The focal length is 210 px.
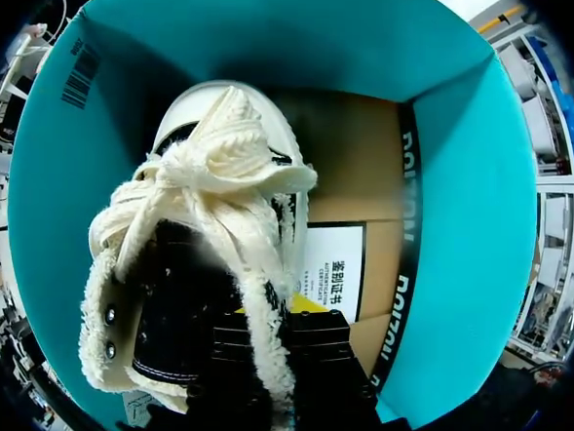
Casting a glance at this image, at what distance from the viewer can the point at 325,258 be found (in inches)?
7.70

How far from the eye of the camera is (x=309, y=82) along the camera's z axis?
0.169 metres

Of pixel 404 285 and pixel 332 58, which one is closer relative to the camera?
pixel 332 58

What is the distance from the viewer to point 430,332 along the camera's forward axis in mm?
141

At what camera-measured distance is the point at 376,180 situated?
0.644ft

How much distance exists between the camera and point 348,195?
0.194 metres

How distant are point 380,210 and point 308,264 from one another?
0.093m

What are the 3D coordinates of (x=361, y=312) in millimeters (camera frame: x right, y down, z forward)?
(84, 108, 202)

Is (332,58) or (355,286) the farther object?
(355,286)

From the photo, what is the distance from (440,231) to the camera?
148 millimetres

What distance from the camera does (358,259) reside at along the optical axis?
19.9cm

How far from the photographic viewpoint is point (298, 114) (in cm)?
18.5

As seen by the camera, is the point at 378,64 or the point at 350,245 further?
the point at 350,245

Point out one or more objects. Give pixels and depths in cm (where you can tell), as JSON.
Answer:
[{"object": "shoe", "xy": [214, 231]}, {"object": "white label", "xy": [333, 280], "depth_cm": 19.8}]

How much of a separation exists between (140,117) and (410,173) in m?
0.261

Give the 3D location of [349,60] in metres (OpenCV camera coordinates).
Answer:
(0.053, -0.128, 0.130)

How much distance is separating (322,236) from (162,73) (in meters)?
0.212

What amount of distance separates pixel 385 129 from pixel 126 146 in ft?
0.805
